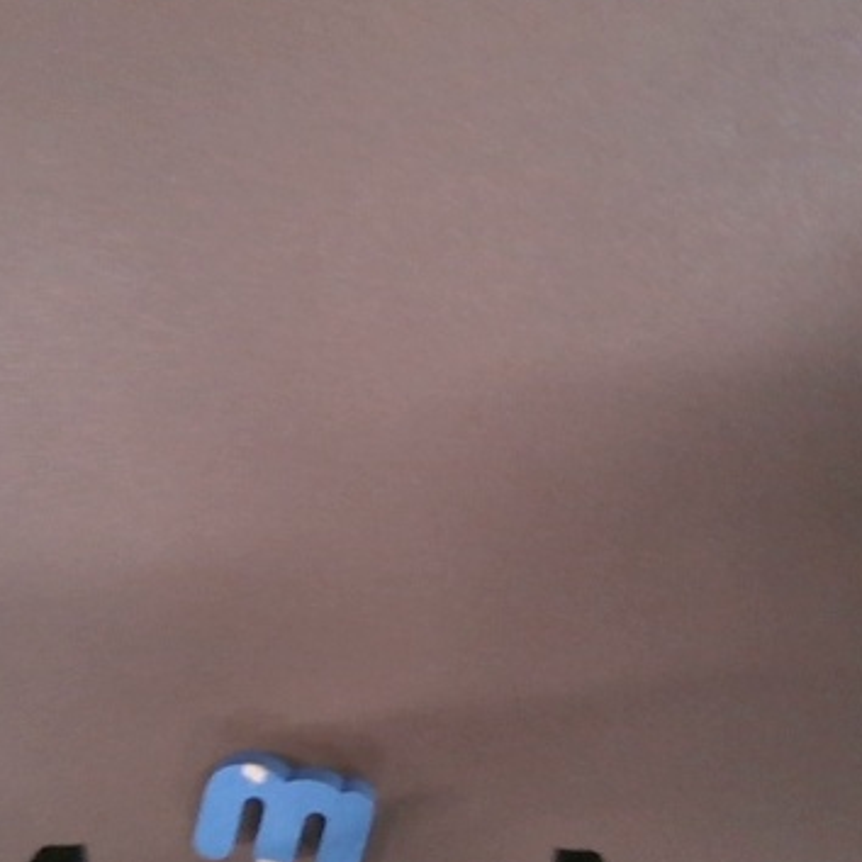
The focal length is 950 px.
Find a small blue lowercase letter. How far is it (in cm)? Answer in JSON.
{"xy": [288, 826], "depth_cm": 20.2}
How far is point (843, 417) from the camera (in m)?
0.193
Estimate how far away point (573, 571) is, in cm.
20.0
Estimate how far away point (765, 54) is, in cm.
18.1
